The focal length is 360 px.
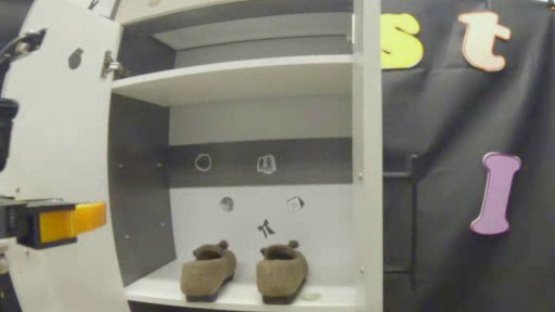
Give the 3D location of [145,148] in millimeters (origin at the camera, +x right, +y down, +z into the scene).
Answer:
(-311, -29, 774)

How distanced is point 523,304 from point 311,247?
0.813 metres

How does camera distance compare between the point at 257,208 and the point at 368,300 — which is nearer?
the point at 368,300

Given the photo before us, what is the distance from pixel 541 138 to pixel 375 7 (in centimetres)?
100.4

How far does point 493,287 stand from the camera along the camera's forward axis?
0.914 m

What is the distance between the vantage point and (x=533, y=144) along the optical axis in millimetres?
925

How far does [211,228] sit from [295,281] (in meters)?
0.355

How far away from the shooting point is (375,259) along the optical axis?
267mm

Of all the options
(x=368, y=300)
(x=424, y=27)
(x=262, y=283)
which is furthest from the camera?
(x=424, y=27)

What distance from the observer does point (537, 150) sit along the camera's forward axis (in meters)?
0.918

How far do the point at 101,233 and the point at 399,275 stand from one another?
0.890 metres

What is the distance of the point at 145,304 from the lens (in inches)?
26.13

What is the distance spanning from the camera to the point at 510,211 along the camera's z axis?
36.48 inches

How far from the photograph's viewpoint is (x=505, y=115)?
962mm

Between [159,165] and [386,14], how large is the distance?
0.922 m

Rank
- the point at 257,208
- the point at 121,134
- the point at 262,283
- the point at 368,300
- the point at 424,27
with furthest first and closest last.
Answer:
the point at 424,27
the point at 257,208
the point at 121,134
the point at 262,283
the point at 368,300

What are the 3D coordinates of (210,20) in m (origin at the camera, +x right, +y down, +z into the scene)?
(-0.154, -0.319, 0.665)

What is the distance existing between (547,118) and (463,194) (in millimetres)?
437

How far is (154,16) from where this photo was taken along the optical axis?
59.7cm

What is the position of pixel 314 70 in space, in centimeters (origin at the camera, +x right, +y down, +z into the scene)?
(5.8, -16.9, 58.9)

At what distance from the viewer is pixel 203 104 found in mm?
895

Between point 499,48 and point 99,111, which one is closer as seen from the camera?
point 99,111

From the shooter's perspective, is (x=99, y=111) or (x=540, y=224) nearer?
(x=99, y=111)
